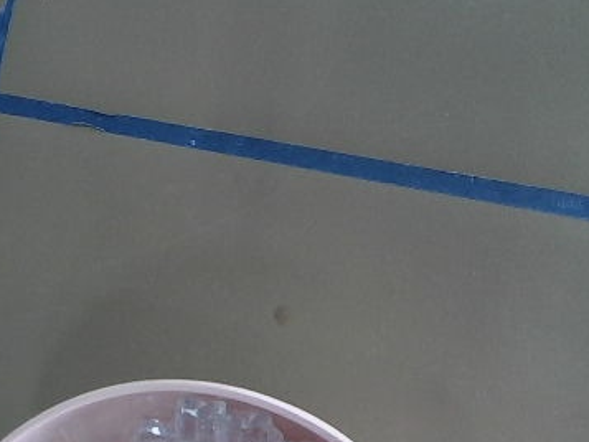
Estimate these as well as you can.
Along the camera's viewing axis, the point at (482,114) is 0.34 metres out.
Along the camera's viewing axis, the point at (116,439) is 0.31 metres out.
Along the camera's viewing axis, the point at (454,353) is 0.34 metres out.
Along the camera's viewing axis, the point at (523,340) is 0.33 metres out.
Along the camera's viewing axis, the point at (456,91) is 0.34 metres out.
